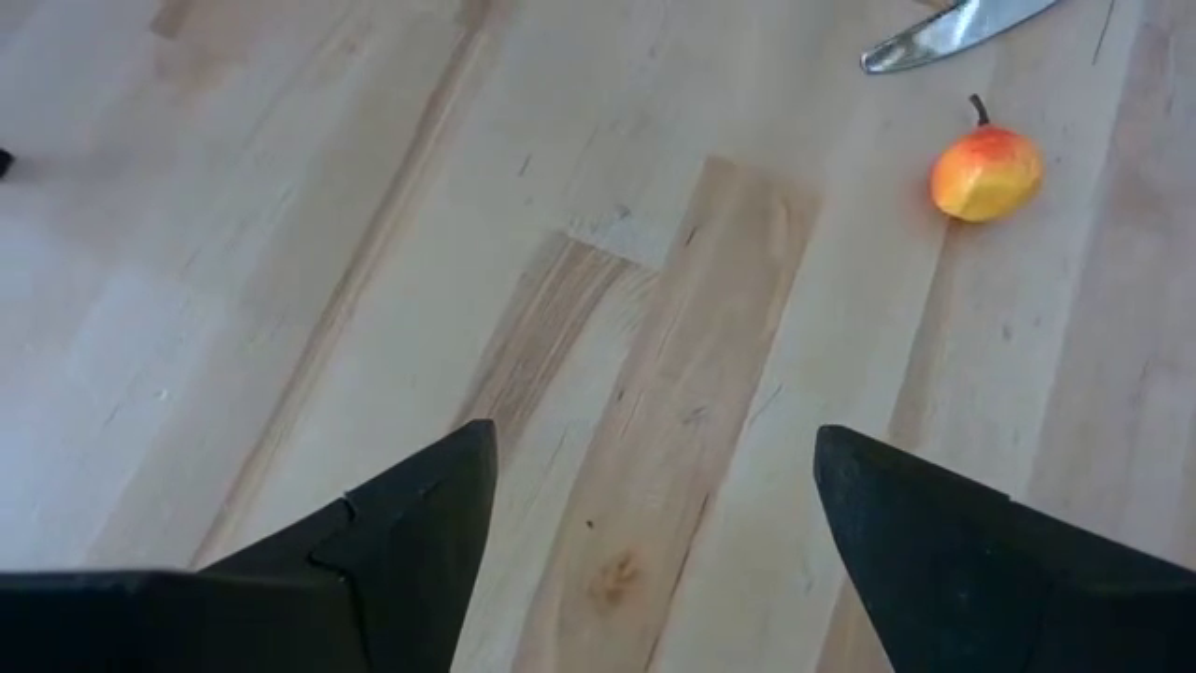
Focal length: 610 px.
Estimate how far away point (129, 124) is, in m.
0.22
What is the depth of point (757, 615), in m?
0.18
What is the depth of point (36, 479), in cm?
19.1
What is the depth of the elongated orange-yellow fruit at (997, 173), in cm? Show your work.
Physical size ≈ 3.0 cm
Edges: (948, 147), (1036, 194)
Size in pixels = sqrt((1036 - 948)^2 + (194 - 147)^2) = 100 px
Depth = focal length * physical size / size in pixels = 610 * 3.0 / 100 = 18.3 cm
